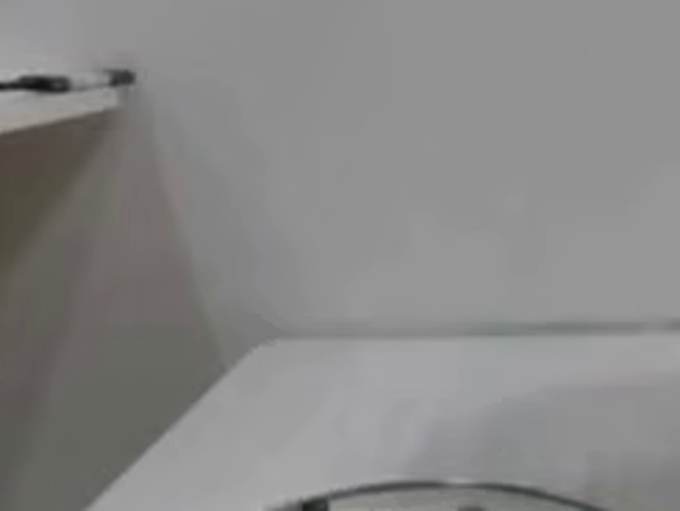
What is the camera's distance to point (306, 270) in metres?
0.745

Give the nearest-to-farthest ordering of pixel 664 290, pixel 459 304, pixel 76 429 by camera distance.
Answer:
pixel 664 290 < pixel 459 304 < pixel 76 429

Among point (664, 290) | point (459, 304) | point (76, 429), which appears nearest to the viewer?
point (664, 290)

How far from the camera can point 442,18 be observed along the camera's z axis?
664mm

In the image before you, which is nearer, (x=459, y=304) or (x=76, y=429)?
(x=459, y=304)

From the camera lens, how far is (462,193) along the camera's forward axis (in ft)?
2.266

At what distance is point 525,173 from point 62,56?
378 mm

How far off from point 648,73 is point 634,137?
46 millimetres

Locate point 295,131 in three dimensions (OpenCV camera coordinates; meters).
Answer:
(-0.031, -0.094, 0.719)

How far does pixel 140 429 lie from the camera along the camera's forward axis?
827 millimetres

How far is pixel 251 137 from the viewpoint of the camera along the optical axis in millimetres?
731

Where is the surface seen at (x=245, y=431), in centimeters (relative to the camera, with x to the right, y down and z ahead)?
(-5.8, 11.3, 59.3)

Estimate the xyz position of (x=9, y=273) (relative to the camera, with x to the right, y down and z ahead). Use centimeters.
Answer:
(-27.8, 1.7, 82.4)

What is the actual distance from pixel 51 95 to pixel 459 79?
287 millimetres

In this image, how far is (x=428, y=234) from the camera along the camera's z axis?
70.7cm

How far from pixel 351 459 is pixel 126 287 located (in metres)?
0.332

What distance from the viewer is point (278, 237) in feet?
2.444

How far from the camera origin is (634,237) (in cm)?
65.9

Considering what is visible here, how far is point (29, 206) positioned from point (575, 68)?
0.463m

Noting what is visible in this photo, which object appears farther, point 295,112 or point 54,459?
point 54,459

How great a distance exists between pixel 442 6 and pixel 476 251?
0.182 m

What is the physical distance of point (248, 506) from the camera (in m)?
0.500
